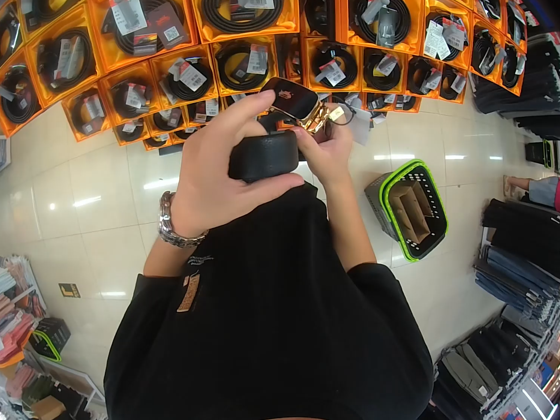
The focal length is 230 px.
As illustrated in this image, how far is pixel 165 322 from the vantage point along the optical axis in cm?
20.8

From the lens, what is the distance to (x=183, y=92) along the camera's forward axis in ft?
1.604

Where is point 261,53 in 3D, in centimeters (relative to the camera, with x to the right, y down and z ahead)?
(-3.3, -36.3, 44.8)

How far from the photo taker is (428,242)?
1190mm

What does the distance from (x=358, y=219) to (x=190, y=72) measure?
0.491 meters

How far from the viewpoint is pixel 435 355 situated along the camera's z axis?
2.244m

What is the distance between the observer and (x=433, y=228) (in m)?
1.205

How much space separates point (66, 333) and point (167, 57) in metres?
2.725

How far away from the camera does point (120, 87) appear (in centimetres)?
42.9

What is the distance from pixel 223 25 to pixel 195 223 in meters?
0.289

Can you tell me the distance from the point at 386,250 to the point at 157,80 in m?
1.718

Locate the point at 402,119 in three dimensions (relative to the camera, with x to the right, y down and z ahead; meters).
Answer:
(0.902, -0.657, 1.427)

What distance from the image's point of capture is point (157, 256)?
29.2 cm

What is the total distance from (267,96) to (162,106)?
503mm

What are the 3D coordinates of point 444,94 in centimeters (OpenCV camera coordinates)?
(56.0, -38.5, 55.8)

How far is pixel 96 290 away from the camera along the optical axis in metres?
1.449

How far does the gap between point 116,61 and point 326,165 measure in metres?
0.379

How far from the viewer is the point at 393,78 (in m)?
0.535
